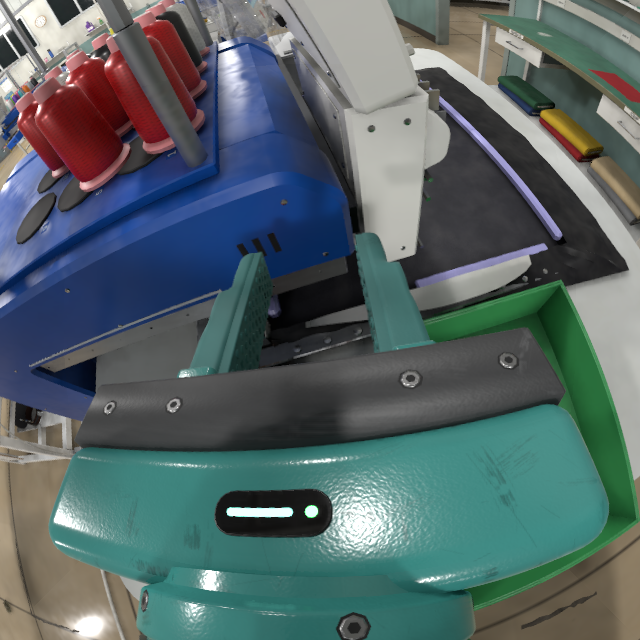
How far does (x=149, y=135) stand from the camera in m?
0.22

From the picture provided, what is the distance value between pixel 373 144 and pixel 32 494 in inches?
99.47

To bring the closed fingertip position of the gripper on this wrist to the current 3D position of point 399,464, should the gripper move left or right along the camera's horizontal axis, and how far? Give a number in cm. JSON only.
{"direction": "right", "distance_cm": 1.6}

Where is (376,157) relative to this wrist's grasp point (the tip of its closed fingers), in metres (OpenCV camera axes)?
(0.050, -0.105, 0.091)

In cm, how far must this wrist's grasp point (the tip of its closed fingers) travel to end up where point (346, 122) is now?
13.4

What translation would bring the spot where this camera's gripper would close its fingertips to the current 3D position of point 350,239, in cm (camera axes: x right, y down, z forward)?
(3.3, -4.9, 15.2)

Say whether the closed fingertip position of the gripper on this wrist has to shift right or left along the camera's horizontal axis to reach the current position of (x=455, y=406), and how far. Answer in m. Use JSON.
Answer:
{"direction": "right", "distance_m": 0.028}

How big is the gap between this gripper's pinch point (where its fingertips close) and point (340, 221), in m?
0.14

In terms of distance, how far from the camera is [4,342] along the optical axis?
27.1 cm

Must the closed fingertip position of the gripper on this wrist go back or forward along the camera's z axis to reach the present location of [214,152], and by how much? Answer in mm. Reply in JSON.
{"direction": "forward", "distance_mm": 75}

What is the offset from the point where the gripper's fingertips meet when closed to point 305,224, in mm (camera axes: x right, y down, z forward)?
(-8, -52, 115)

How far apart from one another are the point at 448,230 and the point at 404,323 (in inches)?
16.54

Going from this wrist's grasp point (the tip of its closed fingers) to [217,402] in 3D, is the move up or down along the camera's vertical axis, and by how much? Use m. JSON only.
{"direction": "down", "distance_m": 0.045}

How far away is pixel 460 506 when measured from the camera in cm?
3.9

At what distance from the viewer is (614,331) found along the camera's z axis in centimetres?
34.5

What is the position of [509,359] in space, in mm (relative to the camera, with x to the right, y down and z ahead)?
(38, 8, 57)

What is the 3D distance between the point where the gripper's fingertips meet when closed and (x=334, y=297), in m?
0.29

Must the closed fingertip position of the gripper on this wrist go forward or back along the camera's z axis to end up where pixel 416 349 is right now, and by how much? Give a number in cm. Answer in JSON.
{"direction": "back", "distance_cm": 8.5}

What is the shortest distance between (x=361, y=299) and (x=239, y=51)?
0.44m

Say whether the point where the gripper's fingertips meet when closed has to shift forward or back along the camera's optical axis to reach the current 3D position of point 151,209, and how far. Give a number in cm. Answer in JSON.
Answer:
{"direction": "forward", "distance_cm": 7.8}
